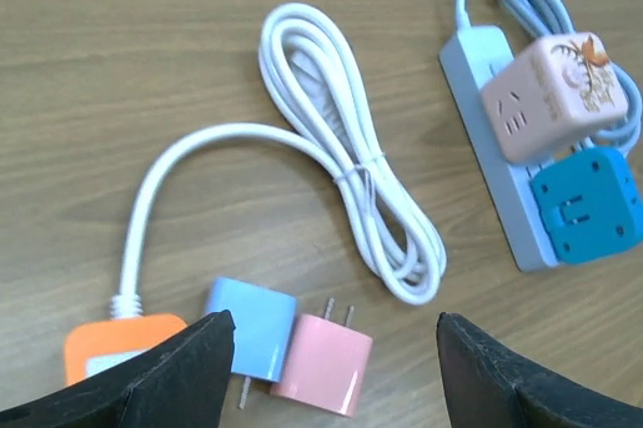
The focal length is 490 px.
Sliding the blue plug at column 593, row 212 straight sideways out of the frame, which way is the longer trip, right or left?

left

Looking through the camera, which side of the blue plug does the pink charger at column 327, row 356 sit on, right or left?

left

